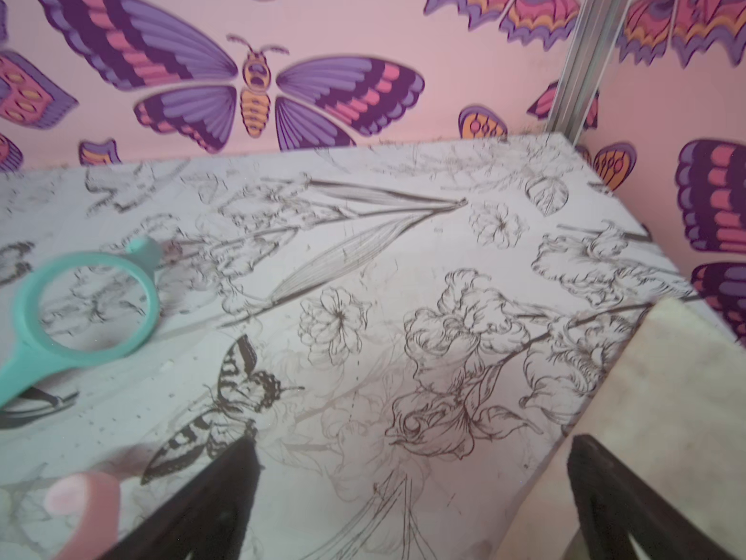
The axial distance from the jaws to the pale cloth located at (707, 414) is 0.077 metres.
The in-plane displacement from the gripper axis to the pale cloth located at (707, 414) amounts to 0.177 metres right and 0.071 metres down.
